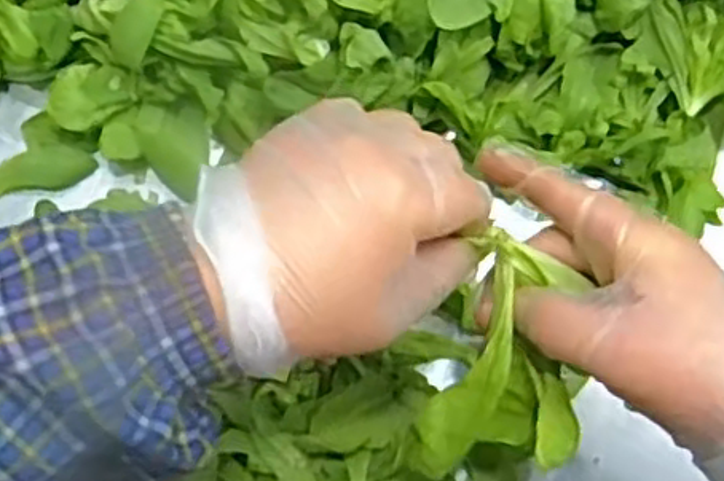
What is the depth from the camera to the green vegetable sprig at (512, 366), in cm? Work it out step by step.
Opposite edges: (508, 232), (434, 476)
Physical size across the line of sight ≈ 10.0 cm
Apparent size = √((508 − 434)² + (476 − 232)²) = 255 px
Focal length ≈ 950 px
Depth = focal length × physical size / apparent size = 950 × 10.0 / 255 = 37.3 cm
